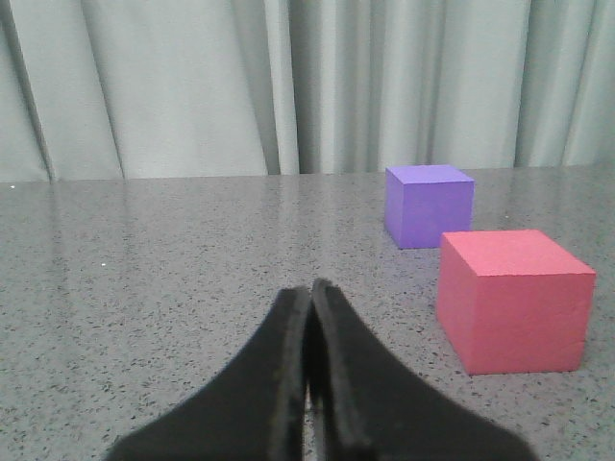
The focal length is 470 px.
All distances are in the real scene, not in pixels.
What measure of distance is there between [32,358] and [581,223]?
1.552 feet

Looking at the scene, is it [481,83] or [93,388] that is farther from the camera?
[481,83]

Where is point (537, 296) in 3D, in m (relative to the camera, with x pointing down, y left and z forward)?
(0.044, -0.115, 0.238)

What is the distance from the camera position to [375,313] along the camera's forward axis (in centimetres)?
31.2

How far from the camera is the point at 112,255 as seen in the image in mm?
411

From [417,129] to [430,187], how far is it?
30.0 centimetres

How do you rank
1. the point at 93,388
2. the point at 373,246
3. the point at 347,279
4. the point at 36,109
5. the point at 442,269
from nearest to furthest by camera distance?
1. the point at 93,388
2. the point at 442,269
3. the point at 347,279
4. the point at 373,246
5. the point at 36,109

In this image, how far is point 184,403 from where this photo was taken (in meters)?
0.067

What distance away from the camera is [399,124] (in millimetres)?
655

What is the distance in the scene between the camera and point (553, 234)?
0.436 metres

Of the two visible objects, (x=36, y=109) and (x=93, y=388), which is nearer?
(x=93, y=388)

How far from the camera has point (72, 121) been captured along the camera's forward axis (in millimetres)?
620

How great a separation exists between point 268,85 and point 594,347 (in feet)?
1.629

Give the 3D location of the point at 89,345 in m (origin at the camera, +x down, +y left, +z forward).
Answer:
(0.082, 0.131, 0.286)

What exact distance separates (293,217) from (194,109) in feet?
0.788

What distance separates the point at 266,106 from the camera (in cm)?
65.2

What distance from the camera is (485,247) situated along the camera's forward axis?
26.8 centimetres

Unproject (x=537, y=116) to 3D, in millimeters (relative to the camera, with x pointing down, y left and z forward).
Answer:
(-130, -323, 668)

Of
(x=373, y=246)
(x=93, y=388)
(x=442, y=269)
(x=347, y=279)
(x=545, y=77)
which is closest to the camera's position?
(x=93, y=388)

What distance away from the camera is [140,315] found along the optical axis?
0.315 m

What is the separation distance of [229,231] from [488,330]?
278 millimetres

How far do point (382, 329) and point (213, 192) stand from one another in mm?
350

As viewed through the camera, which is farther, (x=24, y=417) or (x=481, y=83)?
(x=481, y=83)
